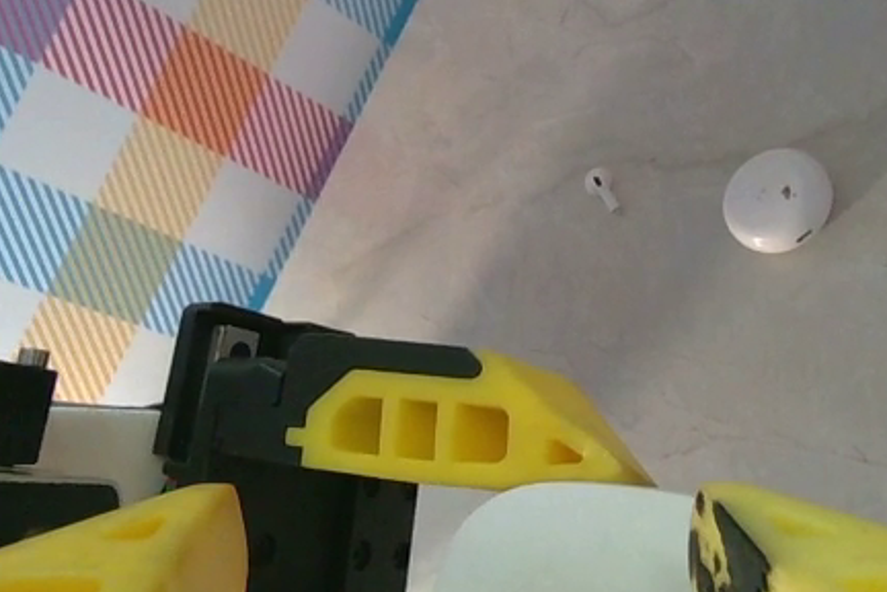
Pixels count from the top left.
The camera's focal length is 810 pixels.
### To grasp the small round white disc located at (779, 196), what opening width is needed? A rough figure will do. Spell it out.
two inches

### Next: the small round white disc located at (779, 196) or the tiny white earbud located at (596, 181), which is closer to the camera?
the small round white disc

